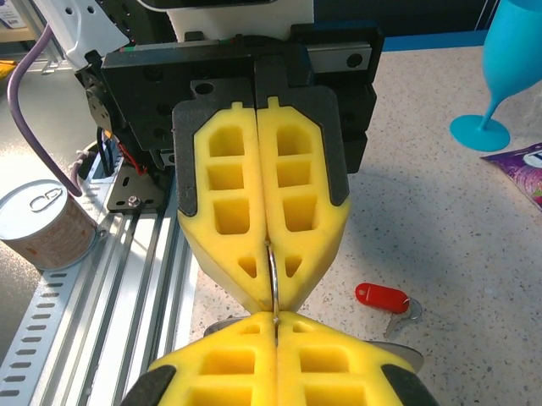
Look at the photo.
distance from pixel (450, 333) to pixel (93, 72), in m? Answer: 0.406 m.
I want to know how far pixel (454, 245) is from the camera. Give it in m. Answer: 0.341 m.
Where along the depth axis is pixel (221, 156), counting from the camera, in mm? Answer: 99 mm.
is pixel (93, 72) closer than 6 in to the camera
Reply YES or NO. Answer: NO.
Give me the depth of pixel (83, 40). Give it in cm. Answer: 30.4 cm.
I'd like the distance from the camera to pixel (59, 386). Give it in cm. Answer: 27.9 cm.
